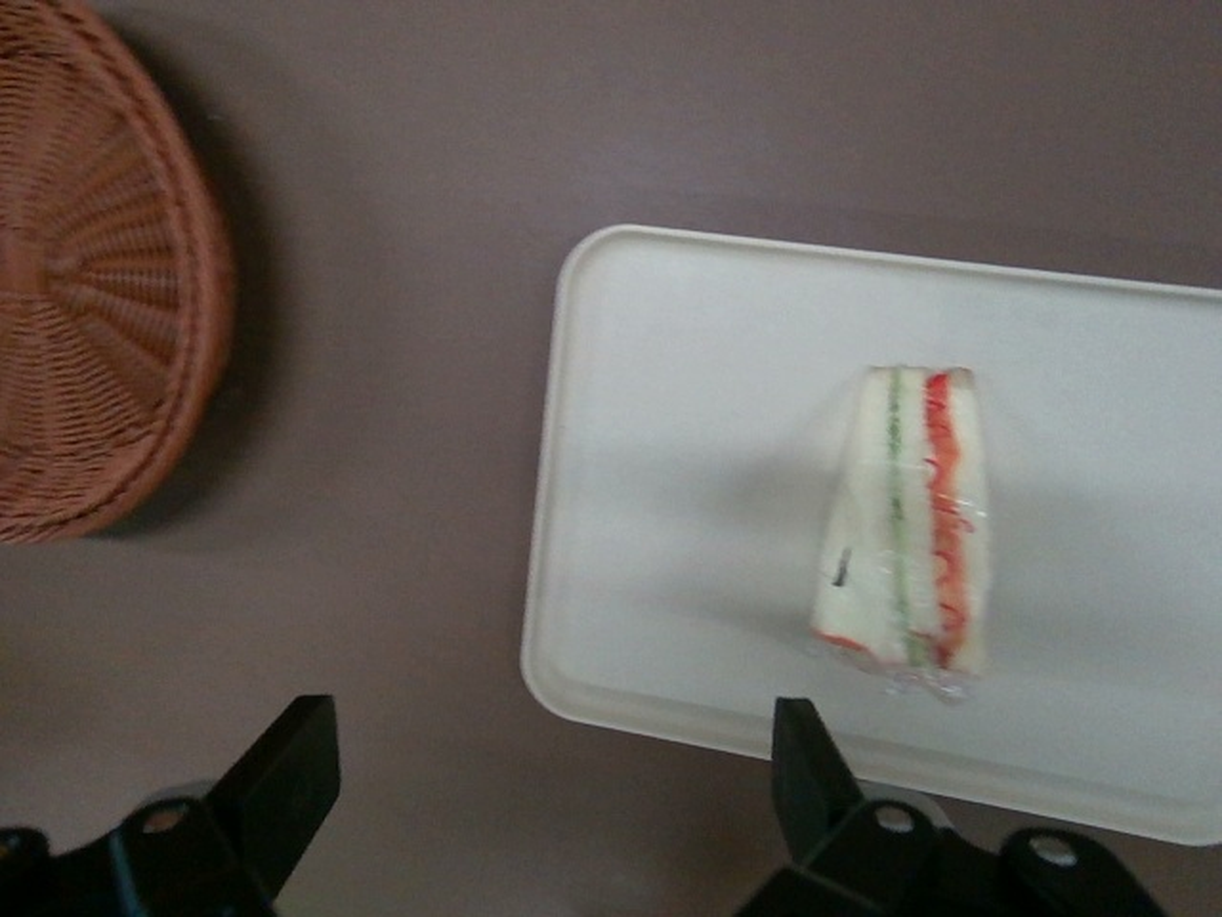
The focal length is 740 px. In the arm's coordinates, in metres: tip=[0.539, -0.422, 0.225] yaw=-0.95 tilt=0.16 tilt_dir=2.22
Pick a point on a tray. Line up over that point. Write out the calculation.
Tray: pixel (711, 354)
Where the gripper would land: (657, 497)
Gap right in the image ≈ 0.027 m
Gap up in the image ≈ 0.072 m
Image right, in the arm's axes = (cos(yaw), sin(yaw)) = (cos(-0.95), sin(-0.95)) = (0.582, -0.813)
Image up, in the arm's axes = (-sin(yaw), cos(yaw)) = (0.813, 0.582)
Move = gap right · image right + gap up · image up = 0.027 · (0.582, -0.813) + 0.072 · (0.813, 0.582) = (0.074, 0.020) m
New position = tip + move = (0.539, -0.422) + (0.074, 0.020) = (0.613, -0.402) m
Distance to move = √(0.074² + 0.020²) = 0.077 m
Lined up already (within 0.02 m)? 0.077 ≥ 0.02, so no
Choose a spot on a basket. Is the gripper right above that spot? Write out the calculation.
Basket: pixel (117, 304)
Where the gripper would land: (657, 497)
Gap right in the image ≈ -0.293 m
Gap up in the image ≈ 0.101 m
Image right, in the arm's axes = (cos(yaw), sin(yaw)) = (cos(-0.95), sin(-0.95)) = (0.582, -0.813)
Image up, in the arm's axes = (-sin(yaw), cos(yaw)) = (0.813, 0.582)
Move = gap right · image right + gap up · image up = -0.293 · (0.582, -0.813) + 0.101 · (0.813, 0.582) = (-0.088, 0.297) m
New position = tip + move = (0.539, -0.422) + (-0.088, 0.297) = (0.451, -0.125) m
Distance to move = √((-0.088)² + 0.297²) = 0.310 m
Lined up (within 0.02 m)? 0.310 ≥ 0.02, so no
